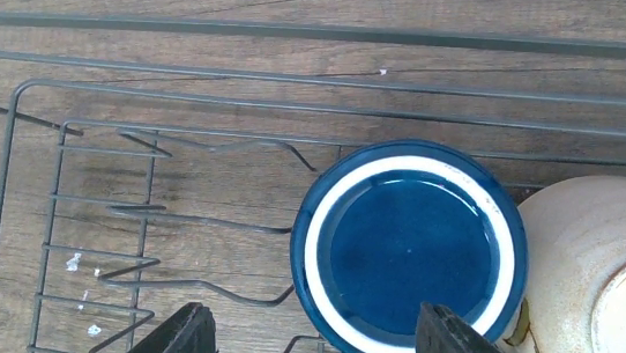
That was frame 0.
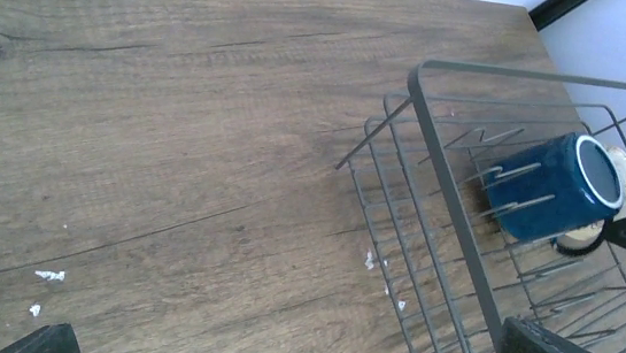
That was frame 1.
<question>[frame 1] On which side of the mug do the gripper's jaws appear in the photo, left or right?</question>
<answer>Left</answer>
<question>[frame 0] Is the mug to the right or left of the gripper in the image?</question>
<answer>Right</answer>
